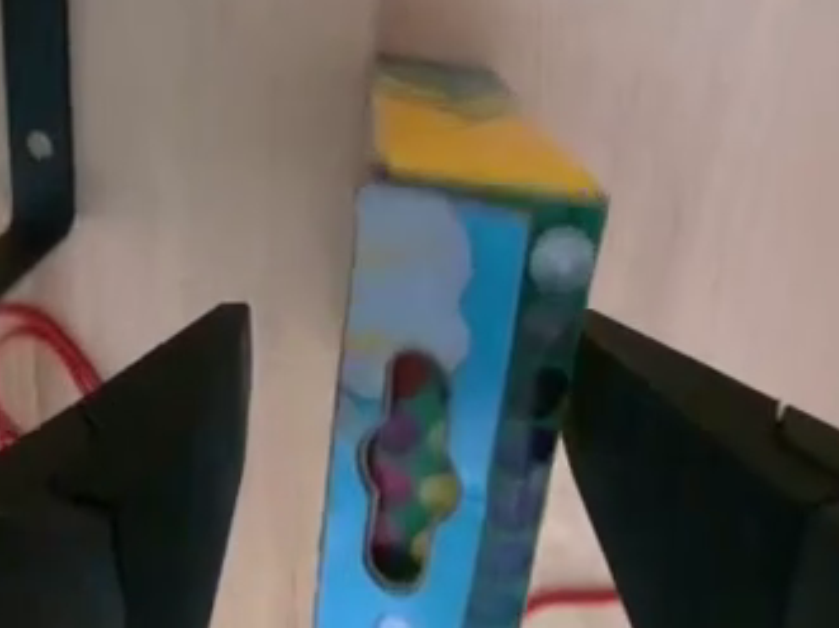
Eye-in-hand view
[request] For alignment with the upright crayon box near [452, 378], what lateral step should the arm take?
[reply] 0.003 meters to the right
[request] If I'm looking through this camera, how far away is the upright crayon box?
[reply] 0.091 meters
